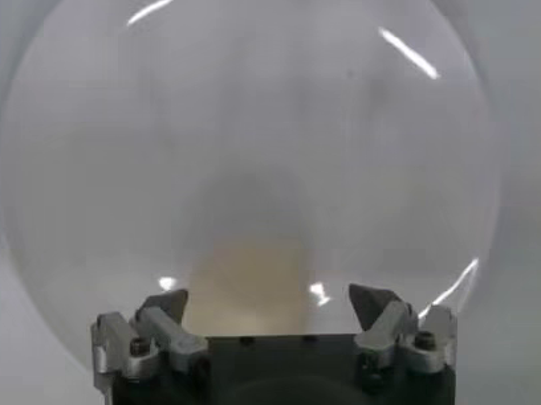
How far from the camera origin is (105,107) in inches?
10.95

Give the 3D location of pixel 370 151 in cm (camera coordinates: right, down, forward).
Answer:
(6.8, -3.5, 29.9)

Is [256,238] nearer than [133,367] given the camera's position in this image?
No

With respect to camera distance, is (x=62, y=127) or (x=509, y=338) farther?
(x=509, y=338)

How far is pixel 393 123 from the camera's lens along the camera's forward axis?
29.8 cm

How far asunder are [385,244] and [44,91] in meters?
0.240

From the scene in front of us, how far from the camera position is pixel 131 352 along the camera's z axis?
0.152m

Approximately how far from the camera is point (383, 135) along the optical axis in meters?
0.299

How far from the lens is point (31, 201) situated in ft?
0.866

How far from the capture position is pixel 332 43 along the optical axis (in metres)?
0.294

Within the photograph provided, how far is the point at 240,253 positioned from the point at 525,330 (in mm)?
211

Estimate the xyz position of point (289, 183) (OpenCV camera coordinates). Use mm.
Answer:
(13, -13, 296)

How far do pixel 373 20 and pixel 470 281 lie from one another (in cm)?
18.6

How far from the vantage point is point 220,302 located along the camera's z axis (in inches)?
11.38

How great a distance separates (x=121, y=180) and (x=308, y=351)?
0.578ft

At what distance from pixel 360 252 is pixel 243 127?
0.115m

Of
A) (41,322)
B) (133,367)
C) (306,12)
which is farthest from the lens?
(306,12)

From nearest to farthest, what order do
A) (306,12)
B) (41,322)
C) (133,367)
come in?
(133,367) → (41,322) → (306,12)

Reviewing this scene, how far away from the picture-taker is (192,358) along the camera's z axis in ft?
0.497

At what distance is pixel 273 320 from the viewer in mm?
293

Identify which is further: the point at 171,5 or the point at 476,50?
the point at 476,50

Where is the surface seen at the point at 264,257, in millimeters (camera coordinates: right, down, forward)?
(-4, 37, 293)

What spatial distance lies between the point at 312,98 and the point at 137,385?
0.214 meters
